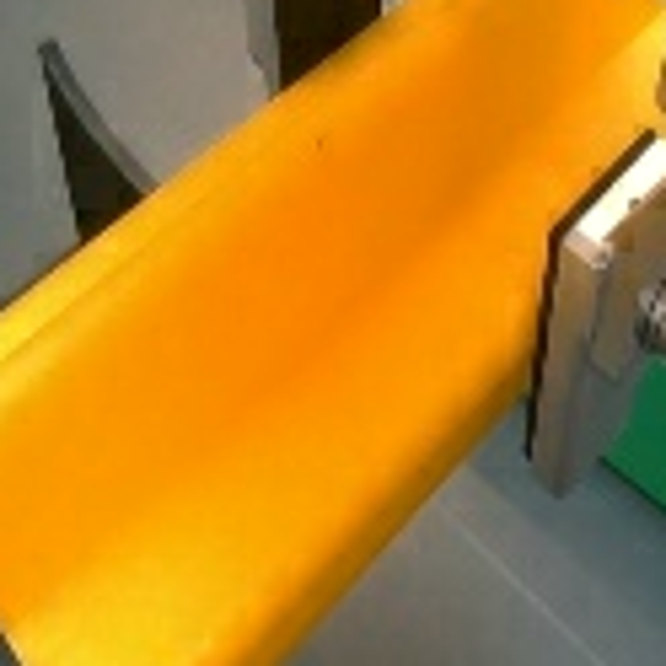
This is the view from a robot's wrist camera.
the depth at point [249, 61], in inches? 17.4 inches
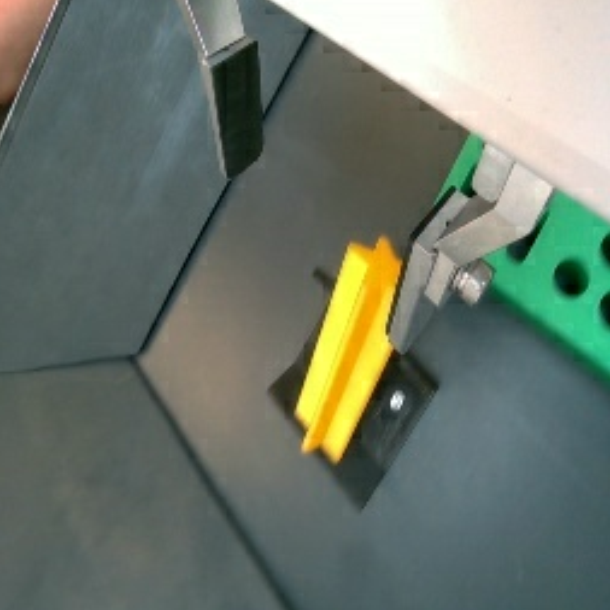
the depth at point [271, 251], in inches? 16.5 inches
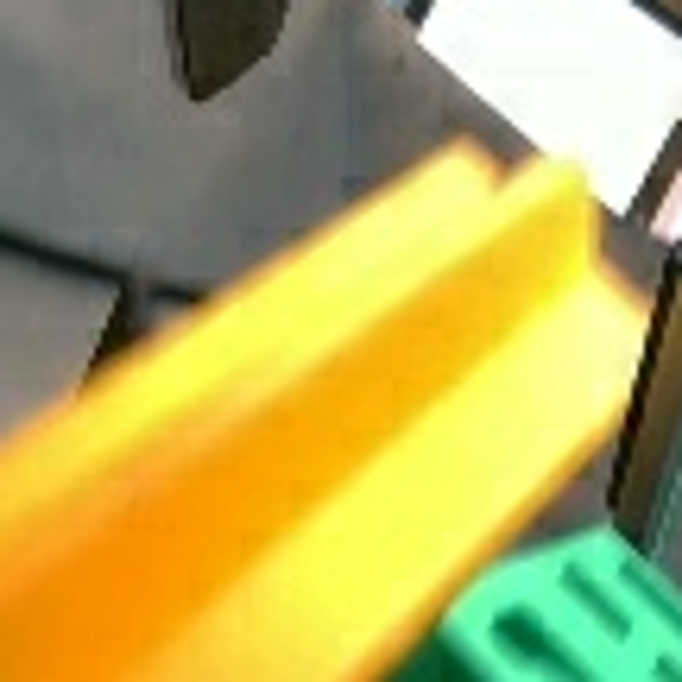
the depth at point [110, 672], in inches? 4.6 inches
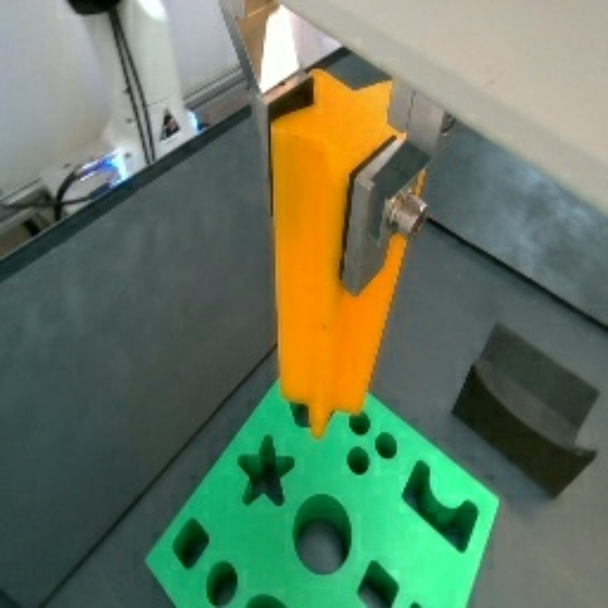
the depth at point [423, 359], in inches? 19.2 inches
